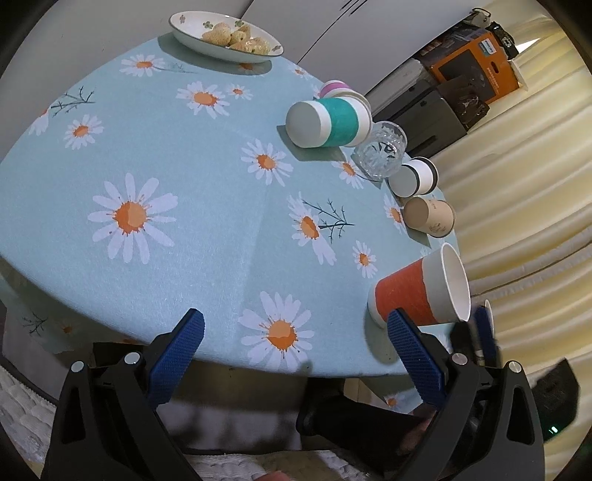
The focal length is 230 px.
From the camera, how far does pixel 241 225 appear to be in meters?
0.17

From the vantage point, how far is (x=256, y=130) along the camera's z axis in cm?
21.6

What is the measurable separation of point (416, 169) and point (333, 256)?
0.788ft

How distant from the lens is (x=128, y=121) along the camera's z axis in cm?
13.4

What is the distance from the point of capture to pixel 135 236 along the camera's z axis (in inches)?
4.68

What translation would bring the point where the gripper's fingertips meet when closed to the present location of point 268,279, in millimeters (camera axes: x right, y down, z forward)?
(-21, -11, 36)

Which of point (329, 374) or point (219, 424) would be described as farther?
point (219, 424)

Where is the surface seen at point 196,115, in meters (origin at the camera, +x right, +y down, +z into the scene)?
(-0.098, -0.127, 0.178)

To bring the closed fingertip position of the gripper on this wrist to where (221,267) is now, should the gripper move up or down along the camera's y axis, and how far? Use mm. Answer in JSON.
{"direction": "up", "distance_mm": 22}

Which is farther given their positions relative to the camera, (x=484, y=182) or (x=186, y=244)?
(x=484, y=182)

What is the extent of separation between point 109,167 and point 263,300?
0.15 metres

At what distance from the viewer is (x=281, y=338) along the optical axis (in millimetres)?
154

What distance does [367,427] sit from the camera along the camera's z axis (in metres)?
0.34

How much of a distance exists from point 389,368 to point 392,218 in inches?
8.27

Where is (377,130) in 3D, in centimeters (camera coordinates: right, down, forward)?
(11.7, -17.3, 29.1)

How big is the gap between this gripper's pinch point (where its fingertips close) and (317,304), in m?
0.06

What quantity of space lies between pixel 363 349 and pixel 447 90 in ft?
4.41

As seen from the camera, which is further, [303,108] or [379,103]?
[379,103]

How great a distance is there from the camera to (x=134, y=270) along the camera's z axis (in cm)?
11.3

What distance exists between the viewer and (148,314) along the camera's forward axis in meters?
0.11

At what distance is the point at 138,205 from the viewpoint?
0.13 meters

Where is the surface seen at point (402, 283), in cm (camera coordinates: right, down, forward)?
(9.3, 3.2, 18.7)

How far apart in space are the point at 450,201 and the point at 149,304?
1319 mm

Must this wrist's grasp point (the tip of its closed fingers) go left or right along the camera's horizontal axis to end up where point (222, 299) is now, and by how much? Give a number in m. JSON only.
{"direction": "left", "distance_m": 0.049}

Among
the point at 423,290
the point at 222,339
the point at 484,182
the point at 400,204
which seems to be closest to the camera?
the point at 222,339

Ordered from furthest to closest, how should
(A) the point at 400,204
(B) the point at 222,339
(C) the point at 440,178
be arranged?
1. (C) the point at 440,178
2. (A) the point at 400,204
3. (B) the point at 222,339

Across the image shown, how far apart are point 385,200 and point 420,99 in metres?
1.05
